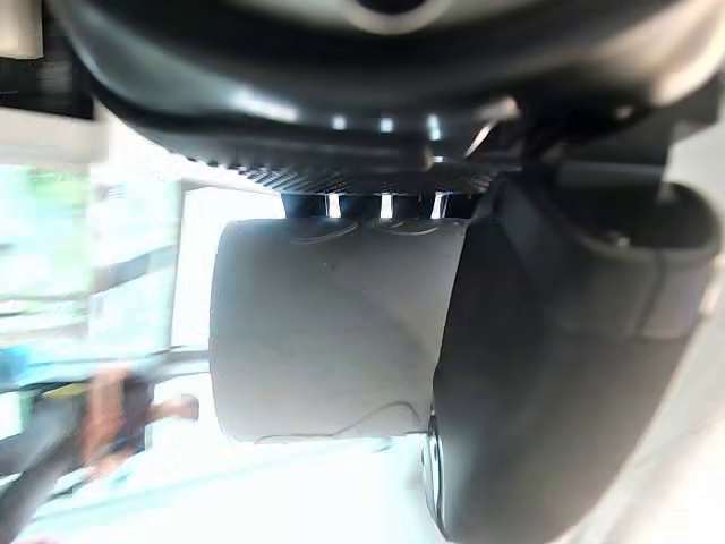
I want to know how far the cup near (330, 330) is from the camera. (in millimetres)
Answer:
81 mm
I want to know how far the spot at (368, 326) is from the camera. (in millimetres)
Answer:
81 mm
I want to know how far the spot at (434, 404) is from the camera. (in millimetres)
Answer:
78 mm
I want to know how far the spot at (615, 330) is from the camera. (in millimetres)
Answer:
43 mm
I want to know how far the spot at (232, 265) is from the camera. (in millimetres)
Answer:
84 mm
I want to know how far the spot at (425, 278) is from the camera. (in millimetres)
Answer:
83 mm
